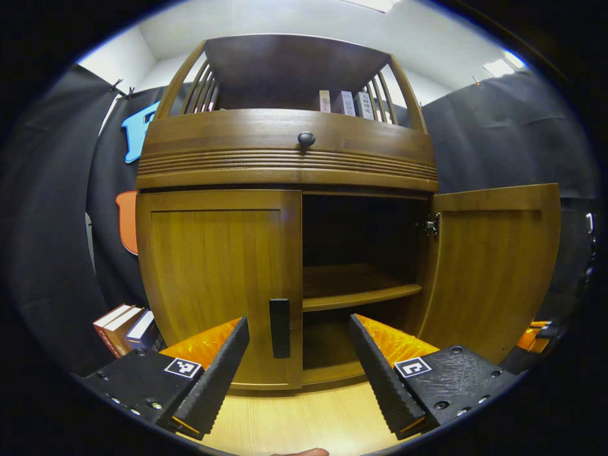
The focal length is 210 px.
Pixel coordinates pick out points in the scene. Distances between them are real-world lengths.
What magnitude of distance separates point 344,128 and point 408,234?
0.297 m

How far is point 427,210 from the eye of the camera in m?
0.347

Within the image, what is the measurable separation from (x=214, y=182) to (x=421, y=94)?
1612mm

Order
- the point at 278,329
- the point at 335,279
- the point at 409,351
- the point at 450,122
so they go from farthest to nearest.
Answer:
the point at 450,122, the point at 335,279, the point at 278,329, the point at 409,351

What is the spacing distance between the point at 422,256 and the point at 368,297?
0.505 feet

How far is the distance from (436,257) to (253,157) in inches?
14.81

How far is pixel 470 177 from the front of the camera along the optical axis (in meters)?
0.678

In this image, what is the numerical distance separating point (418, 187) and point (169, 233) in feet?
1.375

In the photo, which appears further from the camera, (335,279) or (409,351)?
(335,279)

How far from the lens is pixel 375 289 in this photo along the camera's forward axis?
0.370 meters

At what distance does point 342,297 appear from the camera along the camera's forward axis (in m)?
0.340

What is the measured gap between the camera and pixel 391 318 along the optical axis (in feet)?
1.554

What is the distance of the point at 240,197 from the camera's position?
0.269 meters

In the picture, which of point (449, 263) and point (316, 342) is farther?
point (316, 342)

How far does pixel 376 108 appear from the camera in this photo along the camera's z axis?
54.1cm

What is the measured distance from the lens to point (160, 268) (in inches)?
10.26

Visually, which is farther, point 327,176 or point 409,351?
point 327,176

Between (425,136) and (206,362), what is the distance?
47.8cm

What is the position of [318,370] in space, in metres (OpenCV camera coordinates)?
(0.036, 0.416, 0.398)

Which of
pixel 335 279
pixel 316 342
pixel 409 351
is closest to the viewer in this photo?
pixel 409 351

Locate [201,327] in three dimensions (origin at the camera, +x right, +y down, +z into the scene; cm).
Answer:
(-18.4, 20.1, 28.9)

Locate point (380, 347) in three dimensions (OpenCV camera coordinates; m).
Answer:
(0.043, 0.077, 0.090)

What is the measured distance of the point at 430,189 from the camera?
319 millimetres
